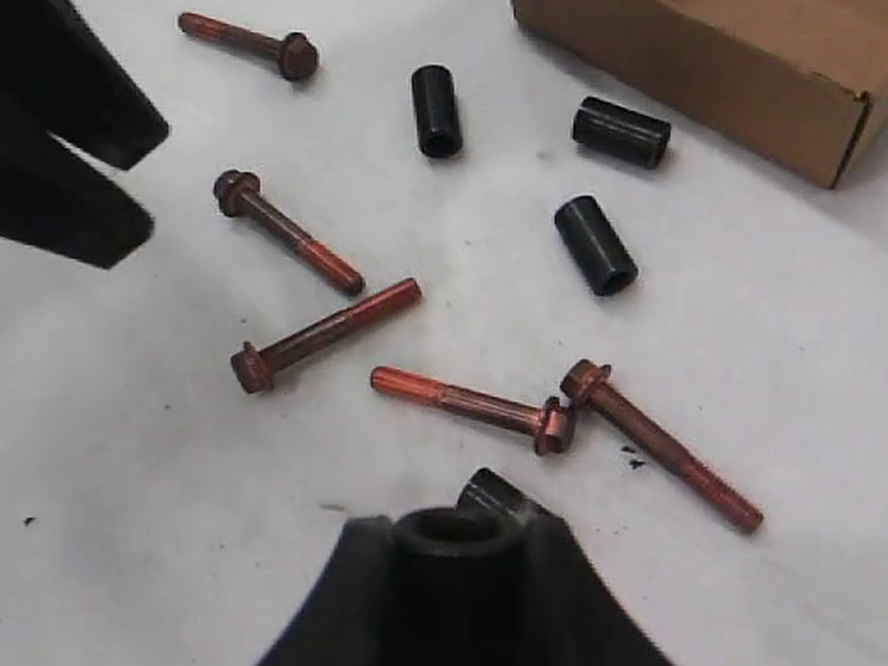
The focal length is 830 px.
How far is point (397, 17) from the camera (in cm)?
37.3
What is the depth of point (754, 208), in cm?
30.9
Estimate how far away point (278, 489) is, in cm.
29.6
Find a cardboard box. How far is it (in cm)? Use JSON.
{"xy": [783, 94], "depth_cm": 28.7}
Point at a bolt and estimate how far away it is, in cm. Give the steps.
Pixel: (586, 385)
Edges: (572, 368), (746, 534)
Size in the image = √((746 - 572)² + (534 - 368)²) = 240 px
Physical size ≈ 7.6 cm
Depth = focal length · physical size / size in the image = 830 · 7.6 / 240 = 26.3 cm
